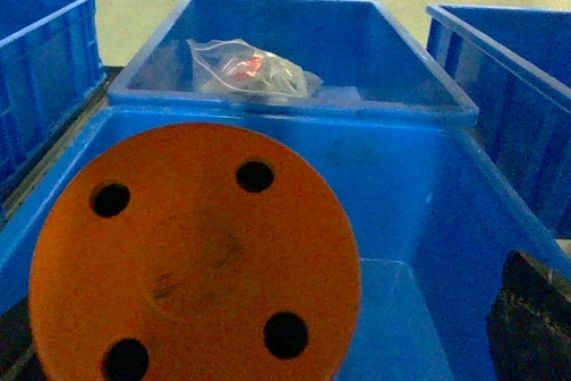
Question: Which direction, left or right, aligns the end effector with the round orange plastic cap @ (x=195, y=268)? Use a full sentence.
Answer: To reach the round orange plastic cap @ (x=195, y=268), the hand has to go left.

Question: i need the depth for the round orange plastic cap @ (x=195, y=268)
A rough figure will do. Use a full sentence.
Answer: Relative to the camera, the round orange plastic cap @ (x=195, y=268) sits at a depth of 0.07 metres.

